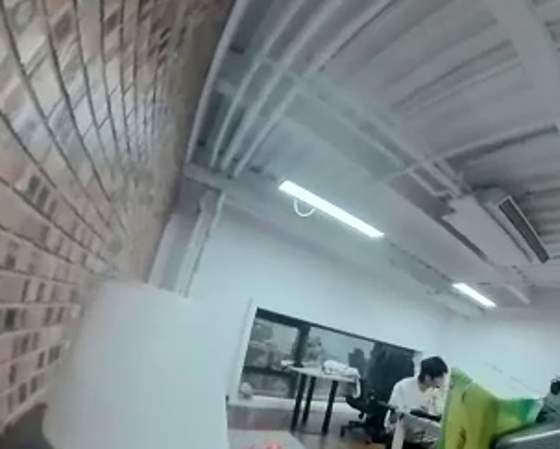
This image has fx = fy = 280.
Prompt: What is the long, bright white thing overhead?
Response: It is a ceiling strip light.

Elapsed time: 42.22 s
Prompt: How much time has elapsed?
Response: 42.22 s

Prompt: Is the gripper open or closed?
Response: Can't tell; it isn't clearly visible.

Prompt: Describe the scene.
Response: The view is tilted up in a room with a brick wall, a pale ceiling with exposed beams and pipes, and bright strip lights. A person with dark hair sits near a desk and an office chair in the background. A blurry white shape fills the lower left.

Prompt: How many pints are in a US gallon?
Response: There are 8 pints in a US gallon.

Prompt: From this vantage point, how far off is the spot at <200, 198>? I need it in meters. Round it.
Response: Relative to the camera, the spot at <200, 198> sits at a depth of 3.3 m.

